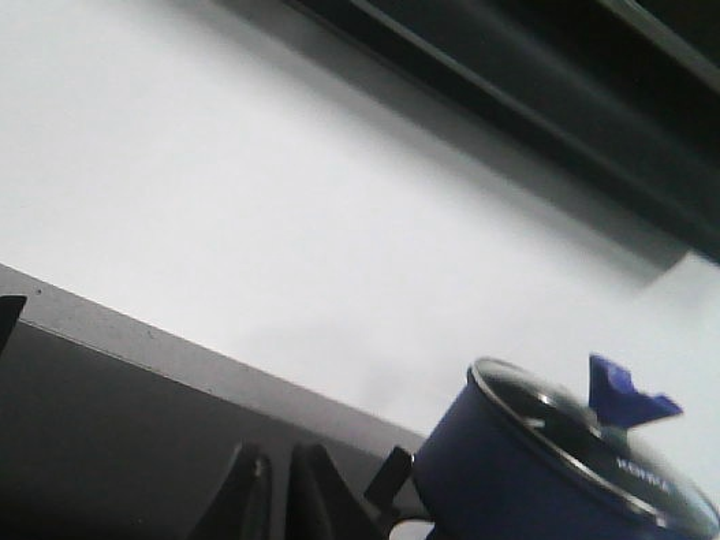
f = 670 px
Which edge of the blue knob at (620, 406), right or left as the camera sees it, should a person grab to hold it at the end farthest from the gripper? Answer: Right
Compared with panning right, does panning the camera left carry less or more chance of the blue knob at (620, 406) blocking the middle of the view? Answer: Less
